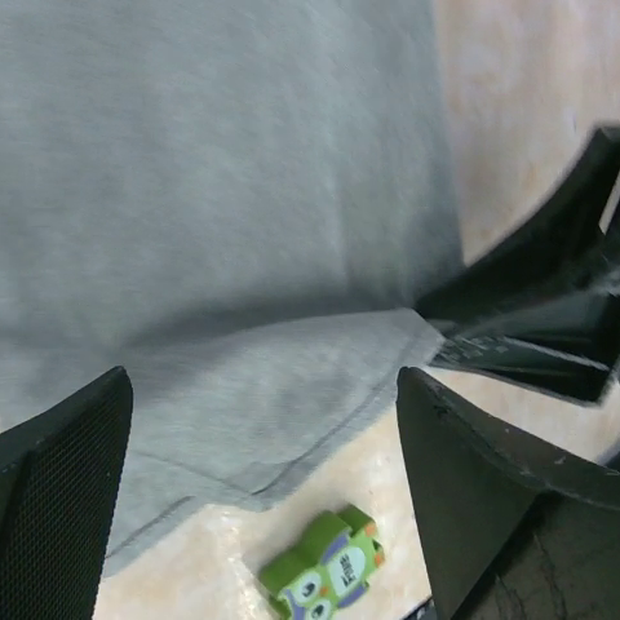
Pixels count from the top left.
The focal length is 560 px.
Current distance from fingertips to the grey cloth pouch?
about 0.105 m
